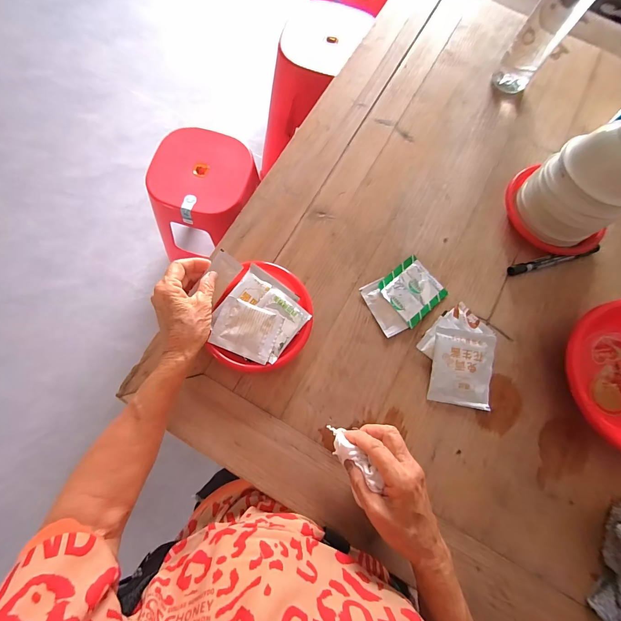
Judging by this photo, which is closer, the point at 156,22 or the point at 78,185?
the point at 78,185

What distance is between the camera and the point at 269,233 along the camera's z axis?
471 mm

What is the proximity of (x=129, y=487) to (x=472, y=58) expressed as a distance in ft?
2.621

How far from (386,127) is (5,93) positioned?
6.411ft

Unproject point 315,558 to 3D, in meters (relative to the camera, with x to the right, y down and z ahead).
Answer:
(0.004, 0.229, 0.287)

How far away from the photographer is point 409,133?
53.5cm

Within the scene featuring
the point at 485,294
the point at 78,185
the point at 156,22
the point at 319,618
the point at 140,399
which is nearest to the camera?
the point at 319,618

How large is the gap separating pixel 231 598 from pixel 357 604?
104 mm

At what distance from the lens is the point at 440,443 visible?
16.08 inches

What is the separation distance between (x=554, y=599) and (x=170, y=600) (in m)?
0.419

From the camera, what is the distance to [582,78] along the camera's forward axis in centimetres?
60.2

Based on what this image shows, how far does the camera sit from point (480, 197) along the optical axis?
511mm

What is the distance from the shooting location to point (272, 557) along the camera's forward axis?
0.256m

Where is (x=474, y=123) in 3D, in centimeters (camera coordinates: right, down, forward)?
(26.2, -30.0, 55.0)

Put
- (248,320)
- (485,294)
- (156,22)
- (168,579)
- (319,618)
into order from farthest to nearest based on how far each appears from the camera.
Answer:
(156,22) → (485,294) → (248,320) → (168,579) → (319,618)

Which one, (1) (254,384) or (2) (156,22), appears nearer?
(1) (254,384)

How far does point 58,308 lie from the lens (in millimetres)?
1109

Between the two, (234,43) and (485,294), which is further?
(234,43)

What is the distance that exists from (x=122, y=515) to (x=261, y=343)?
0.222 meters

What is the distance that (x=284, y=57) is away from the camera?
3.002 feet

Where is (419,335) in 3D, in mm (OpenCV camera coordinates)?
(144, 34, 440)

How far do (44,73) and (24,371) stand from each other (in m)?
1.481

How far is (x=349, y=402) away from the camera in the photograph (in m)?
0.412
